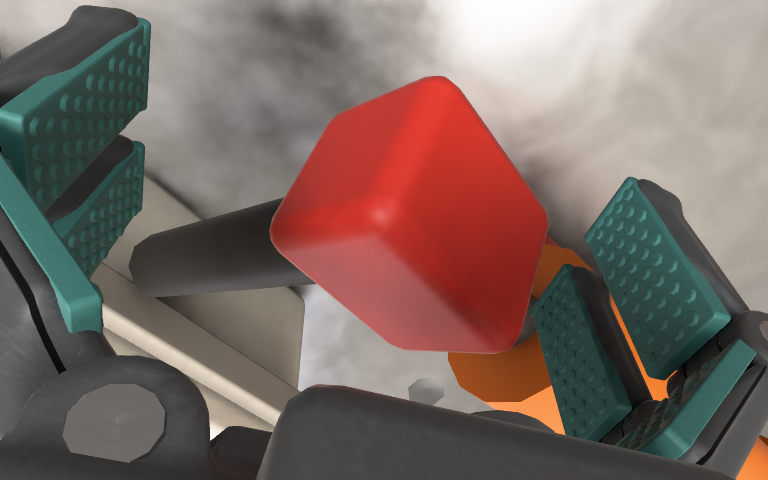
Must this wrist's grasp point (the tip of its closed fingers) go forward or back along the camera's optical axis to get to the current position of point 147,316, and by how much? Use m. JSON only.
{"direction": "forward", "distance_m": 0.079}

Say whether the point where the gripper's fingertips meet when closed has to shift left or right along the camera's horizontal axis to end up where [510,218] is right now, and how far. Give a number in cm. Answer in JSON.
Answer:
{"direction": "right", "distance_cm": 2.9}

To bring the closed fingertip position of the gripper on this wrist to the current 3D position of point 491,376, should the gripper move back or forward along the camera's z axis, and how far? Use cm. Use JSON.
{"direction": "forward", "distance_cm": 8.6}

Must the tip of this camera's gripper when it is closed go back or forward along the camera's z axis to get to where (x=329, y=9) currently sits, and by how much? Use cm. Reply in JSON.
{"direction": "forward", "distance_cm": 9.6}

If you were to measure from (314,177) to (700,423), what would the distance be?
0.076 meters

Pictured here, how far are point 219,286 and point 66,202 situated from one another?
0.069 m

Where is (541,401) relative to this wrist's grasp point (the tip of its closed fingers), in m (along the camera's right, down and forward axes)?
(0.063, 0.074, 0.070)

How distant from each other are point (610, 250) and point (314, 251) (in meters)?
0.072

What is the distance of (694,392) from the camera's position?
77 millimetres

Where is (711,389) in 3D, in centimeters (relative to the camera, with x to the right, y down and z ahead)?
(4.8, 2.2, 7.9)

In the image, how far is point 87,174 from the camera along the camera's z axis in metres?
0.113

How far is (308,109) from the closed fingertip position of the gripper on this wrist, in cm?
14.0

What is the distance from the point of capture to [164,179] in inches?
11.10

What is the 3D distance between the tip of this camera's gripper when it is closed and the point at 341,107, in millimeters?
137

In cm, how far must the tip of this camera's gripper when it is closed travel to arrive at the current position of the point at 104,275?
13.1

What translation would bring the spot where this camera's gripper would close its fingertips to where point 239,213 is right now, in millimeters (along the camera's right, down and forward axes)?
(-41, 4, 26)

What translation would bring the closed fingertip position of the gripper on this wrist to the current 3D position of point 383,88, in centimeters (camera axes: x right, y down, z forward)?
(0.2, -6.0, 12.0)

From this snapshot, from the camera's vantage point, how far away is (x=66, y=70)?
8.7 centimetres

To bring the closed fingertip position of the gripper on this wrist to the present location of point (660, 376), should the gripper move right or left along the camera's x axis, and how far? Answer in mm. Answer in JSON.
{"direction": "right", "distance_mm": 57}

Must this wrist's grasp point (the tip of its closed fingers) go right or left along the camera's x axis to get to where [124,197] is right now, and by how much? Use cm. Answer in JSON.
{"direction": "left", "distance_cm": 5.9}
